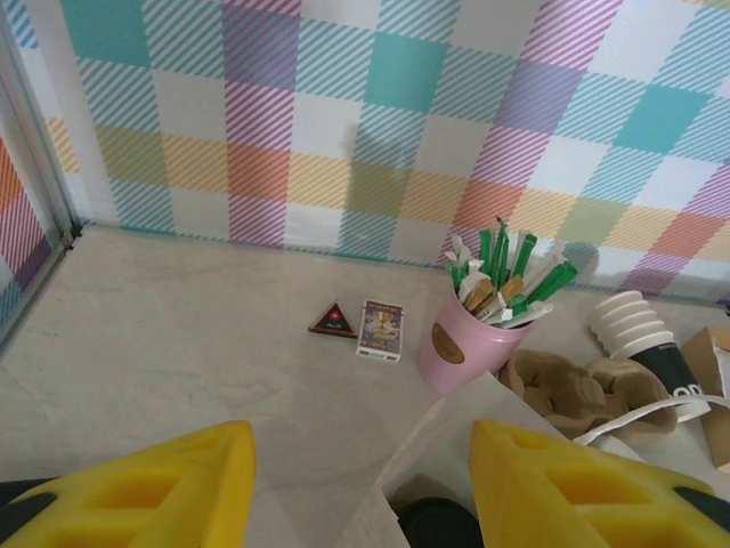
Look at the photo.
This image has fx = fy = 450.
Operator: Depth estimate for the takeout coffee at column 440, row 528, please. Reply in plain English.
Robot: Roughly 34 cm from the viewpoint.
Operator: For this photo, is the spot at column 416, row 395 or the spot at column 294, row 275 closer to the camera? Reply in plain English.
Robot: It's the spot at column 416, row 395.
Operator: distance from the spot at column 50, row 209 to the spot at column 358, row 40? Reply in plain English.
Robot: Roughly 51 cm.
